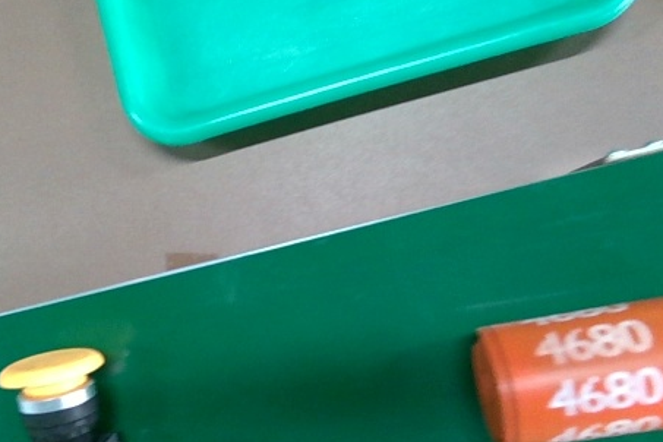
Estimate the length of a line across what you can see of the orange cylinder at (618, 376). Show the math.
True size ~ 4.4 cm
Opposite edges: (608, 306), (626, 432)
Apparent size = sqrt((626 - 608)**2 + (432 - 306)**2) = 127 px
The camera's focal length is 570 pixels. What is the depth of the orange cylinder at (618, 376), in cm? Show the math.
Distance from the camera = focal length * true size / apparent size = 570 * 4.4 / 127 = 19.7 cm
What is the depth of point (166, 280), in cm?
23.8
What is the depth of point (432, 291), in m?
0.226
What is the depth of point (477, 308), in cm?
22.5
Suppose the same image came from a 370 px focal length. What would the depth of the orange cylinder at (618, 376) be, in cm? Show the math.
Distance from the camera = focal length * true size / apparent size = 370 * 4.4 / 127 = 12.8 cm
